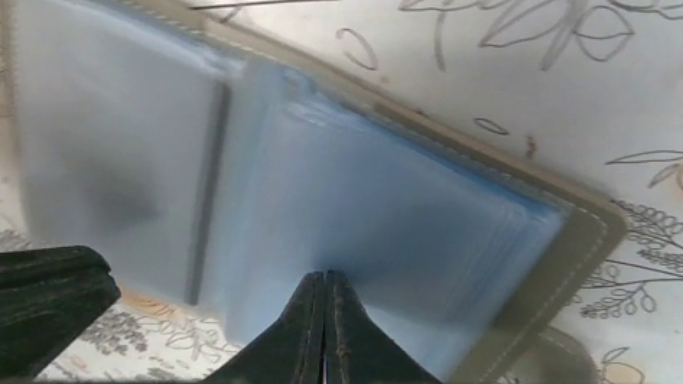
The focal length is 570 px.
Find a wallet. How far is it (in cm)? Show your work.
Position in the image: (225, 166)
Endpoints: (9, 74), (542, 327)
Size in pixels = √((542 − 9)² + (327 − 74)²) = 590 px
Physical size ≈ 16.5 cm
Distance from the camera = focal length × physical size / size in pixels = 570 × 16.5 / 590 = 15.9 cm
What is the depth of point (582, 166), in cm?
11.7
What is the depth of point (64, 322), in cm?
13.5
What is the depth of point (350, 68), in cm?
12.5
